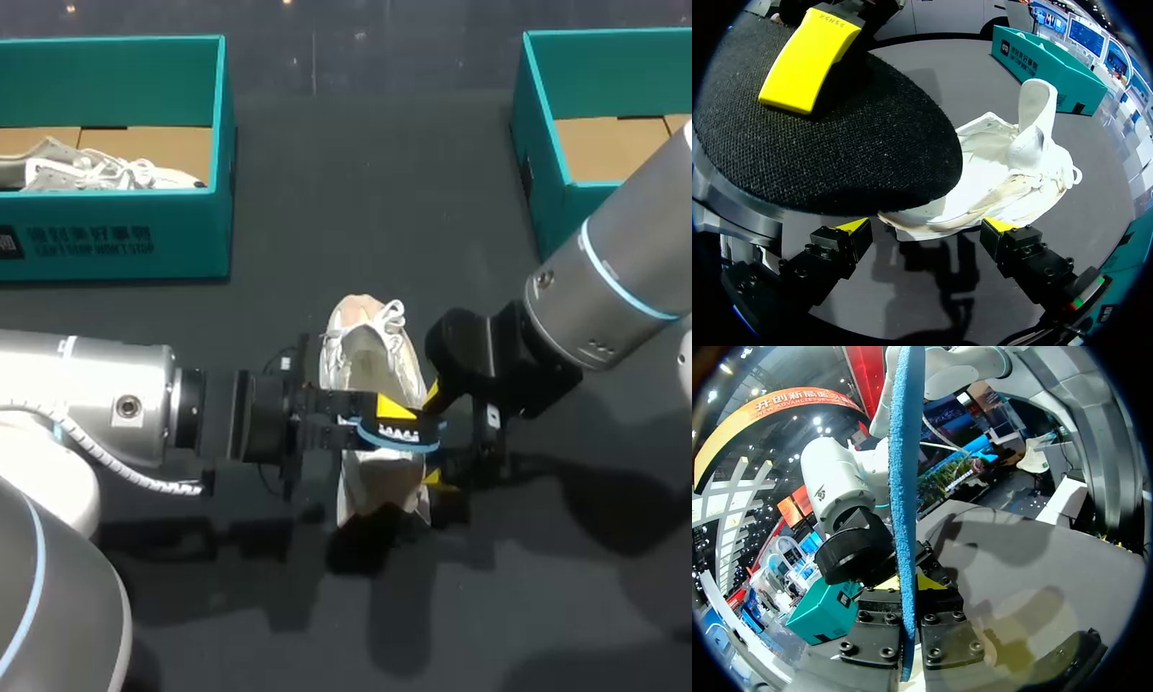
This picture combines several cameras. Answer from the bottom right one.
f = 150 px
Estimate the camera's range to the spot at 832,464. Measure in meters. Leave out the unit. 0.195
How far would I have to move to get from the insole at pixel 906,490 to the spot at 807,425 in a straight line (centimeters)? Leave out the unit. 562.6
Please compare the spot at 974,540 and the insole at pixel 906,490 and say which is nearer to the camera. insole at pixel 906,490
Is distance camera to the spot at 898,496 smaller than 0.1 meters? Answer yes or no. yes
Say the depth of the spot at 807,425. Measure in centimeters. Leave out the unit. 325.6
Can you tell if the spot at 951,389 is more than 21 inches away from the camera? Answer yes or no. no
